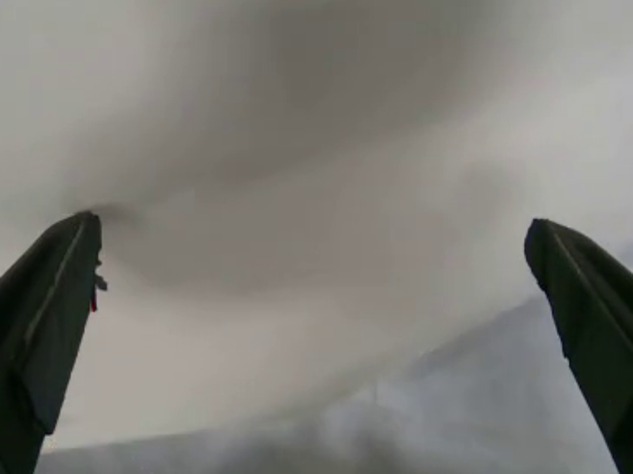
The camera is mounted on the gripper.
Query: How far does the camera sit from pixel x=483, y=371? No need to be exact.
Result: approx. 0.66 m
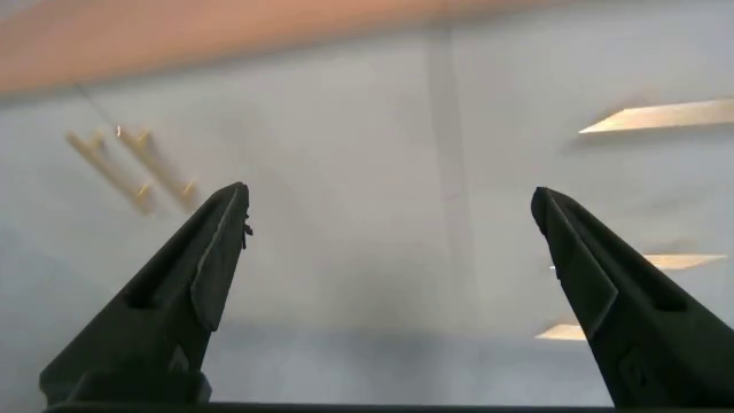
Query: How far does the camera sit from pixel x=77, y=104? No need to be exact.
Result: approx. 0.45 m
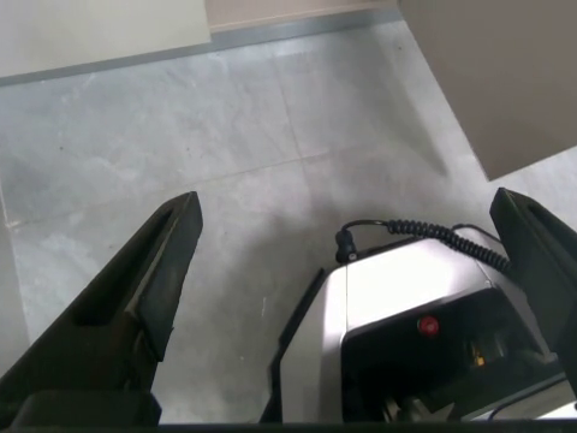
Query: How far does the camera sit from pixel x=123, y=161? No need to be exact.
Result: approx. 0.78 m
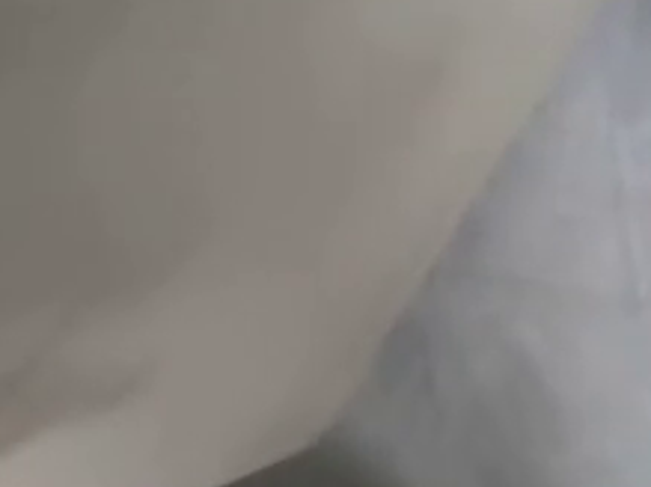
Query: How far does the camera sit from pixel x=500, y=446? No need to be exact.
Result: approx. 0.72 m
